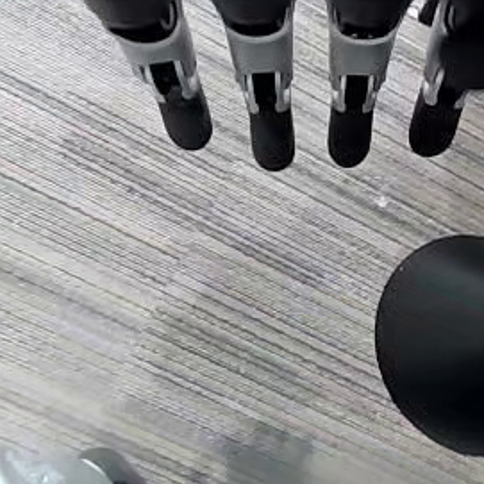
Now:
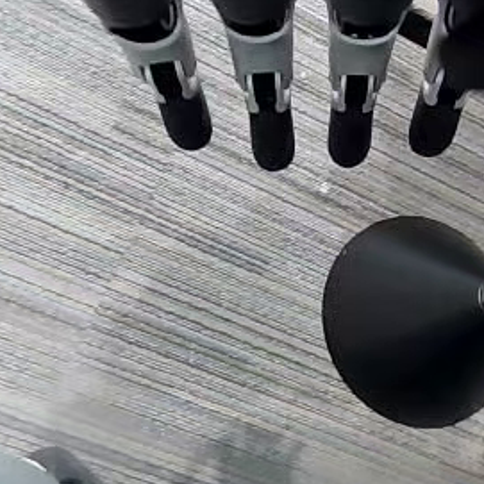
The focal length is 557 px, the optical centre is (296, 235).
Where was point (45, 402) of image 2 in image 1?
[99, 402]
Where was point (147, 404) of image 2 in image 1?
[196, 411]
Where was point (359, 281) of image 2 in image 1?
[415, 299]
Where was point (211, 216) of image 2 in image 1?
[268, 226]
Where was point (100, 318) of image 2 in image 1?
[156, 322]
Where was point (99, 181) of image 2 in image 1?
[161, 186]
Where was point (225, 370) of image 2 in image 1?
[275, 382]
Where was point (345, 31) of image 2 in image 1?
on the gripper
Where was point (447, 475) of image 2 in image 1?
out of view
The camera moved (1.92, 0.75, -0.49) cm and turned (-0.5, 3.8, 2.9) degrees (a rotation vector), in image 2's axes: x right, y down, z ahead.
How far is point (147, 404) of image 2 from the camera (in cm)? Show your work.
Same point in image 1: (196, 411)
Lens distortion: small
Corrected for the turn = (196, 411) rotated by (0.5, -3.8, -2.9) degrees = (167, 414)
Parallax in x = 167 − 147 = 20 px
Pixels from centre = 167 − 296 = -129 px
Depth = (focal length × move right − pixels from centre × move ahead) ÷ parallax = (557 × 1.92 − (-129) × (-0.49)) ÷ 20 = (1069.44 − 63.21) ÷ 20 = 1006.23 ÷ 20 = 50.3 cm
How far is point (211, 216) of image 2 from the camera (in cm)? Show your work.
Same point in image 1: (268, 226)
Lens distortion: small
Corrected for the turn = (268, 226) rotated by (0.5, -3.8, -2.9) degrees = (230, 223)
Parallax in x = 230 − 211 = 19 px
Pixels from centre = 230 − 296 = -66 px
Depth = (focal length × move right − pixels from centre × move ahead) ÷ parallax = (557 × 1.92 − (-66) × (-0.49)) ÷ 19 = (1069.44 − 32.34) ÷ 19 = 1037.1 ÷ 19 = 54.6 cm
